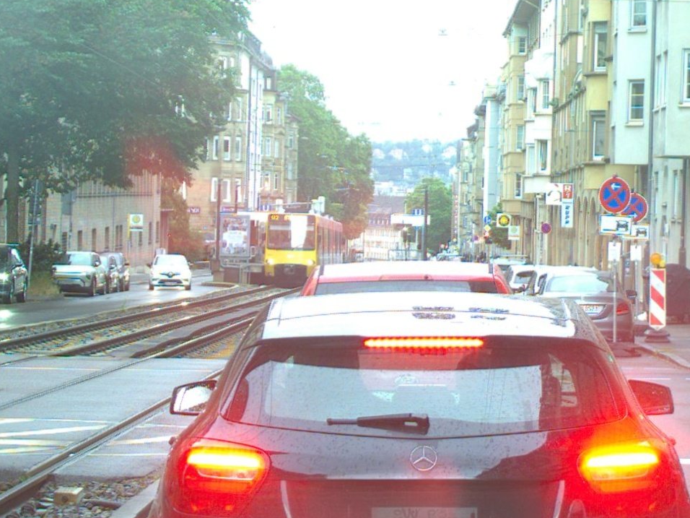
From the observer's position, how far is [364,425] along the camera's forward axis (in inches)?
293

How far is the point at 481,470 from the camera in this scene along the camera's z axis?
7.39m

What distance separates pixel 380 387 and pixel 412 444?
21cm

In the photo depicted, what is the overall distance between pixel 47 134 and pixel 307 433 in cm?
7180

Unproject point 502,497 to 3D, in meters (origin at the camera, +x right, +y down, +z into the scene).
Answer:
(0.47, 0.71, 7.37)

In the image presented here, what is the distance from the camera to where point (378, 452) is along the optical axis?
741cm

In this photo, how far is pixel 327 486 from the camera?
24.3ft

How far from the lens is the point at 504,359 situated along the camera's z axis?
749cm

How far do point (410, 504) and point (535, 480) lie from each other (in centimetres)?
38

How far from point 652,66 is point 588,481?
65.6m

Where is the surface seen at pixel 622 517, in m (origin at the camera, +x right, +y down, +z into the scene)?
(0.83, 0.77, 7.40)

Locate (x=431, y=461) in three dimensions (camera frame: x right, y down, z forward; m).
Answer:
(0.26, 0.60, 7.38)

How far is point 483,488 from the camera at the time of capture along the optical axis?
738 centimetres

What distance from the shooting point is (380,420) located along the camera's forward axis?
7.53 metres

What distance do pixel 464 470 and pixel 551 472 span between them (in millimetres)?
261

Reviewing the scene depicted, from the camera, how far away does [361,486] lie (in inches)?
291

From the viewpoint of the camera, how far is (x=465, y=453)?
7407 mm

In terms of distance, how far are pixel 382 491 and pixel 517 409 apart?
0.47 m
